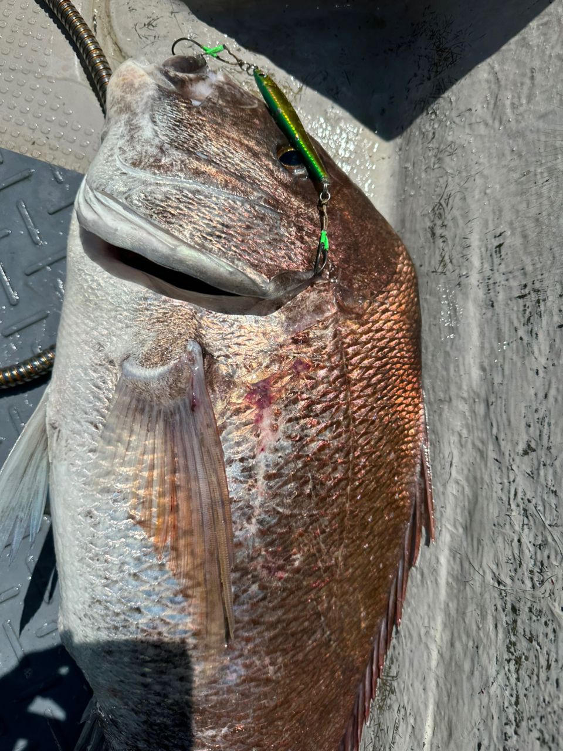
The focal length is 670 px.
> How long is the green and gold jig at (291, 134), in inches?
4.3
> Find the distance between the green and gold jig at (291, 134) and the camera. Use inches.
12.3
